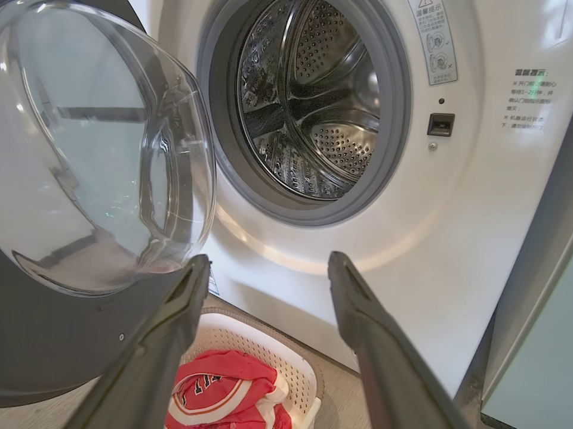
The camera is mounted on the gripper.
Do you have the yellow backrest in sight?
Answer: No
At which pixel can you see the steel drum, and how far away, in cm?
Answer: <314, 120>, 73 cm
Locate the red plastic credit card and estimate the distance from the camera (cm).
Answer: Not in this picture
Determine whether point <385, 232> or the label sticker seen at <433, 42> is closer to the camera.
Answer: label sticker seen at <433, 42>
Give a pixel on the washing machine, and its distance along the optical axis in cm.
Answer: <452, 209>, 32 cm
